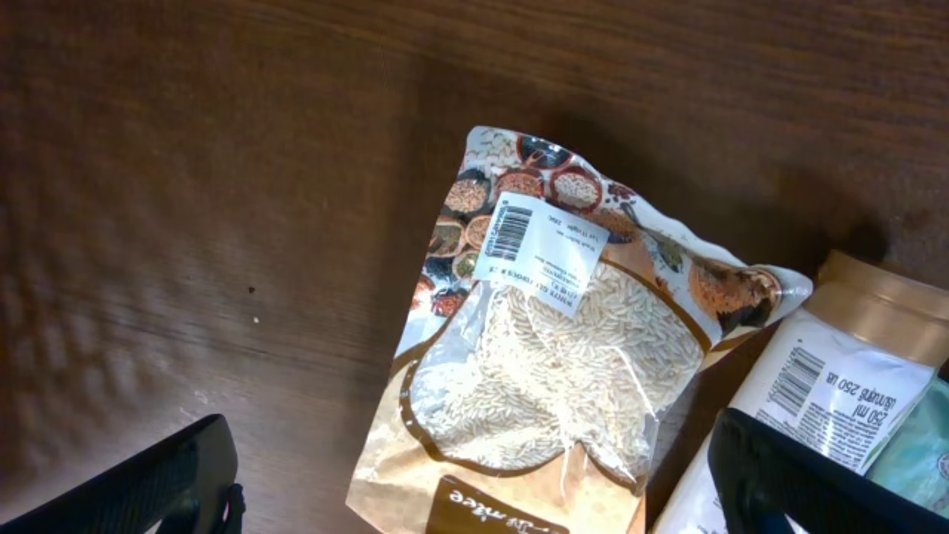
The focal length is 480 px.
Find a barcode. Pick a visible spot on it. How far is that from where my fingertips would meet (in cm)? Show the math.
Where the fingertips would meet: pixel (471, 438), depth ≈ 9.5 cm
Barcode: pixel (506, 239), depth ≈ 20.1 cm
Forward = object depth - fingertip depth = 20.1 - 9.5 = 10.6 cm
Right of the fingertips ≈ 1.3 cm
Down from the fingertips ≈ -4.6 cm
Total distance = √(forward² + right² + down²) = √(10.6² + 1.3² + (-4.6)²) = 11.6 cm
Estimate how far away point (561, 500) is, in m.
0.229
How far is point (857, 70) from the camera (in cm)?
18.4
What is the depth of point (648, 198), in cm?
20.7
